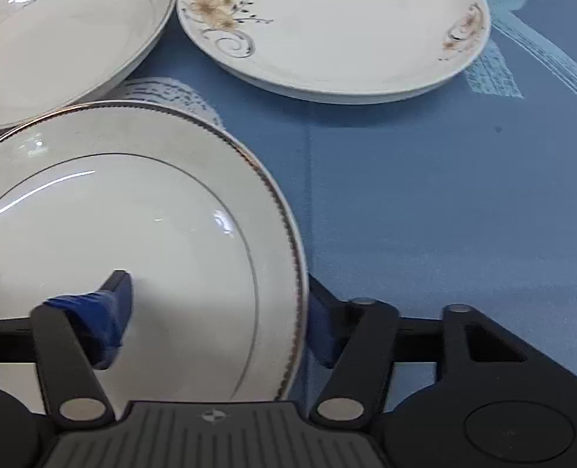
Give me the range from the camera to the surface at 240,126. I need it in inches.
8.4
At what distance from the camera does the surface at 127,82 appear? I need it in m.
0.230
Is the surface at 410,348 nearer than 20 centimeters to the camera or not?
yes
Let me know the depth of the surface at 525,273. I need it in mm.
177
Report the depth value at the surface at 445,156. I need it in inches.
8.0
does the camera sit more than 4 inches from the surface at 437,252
yes
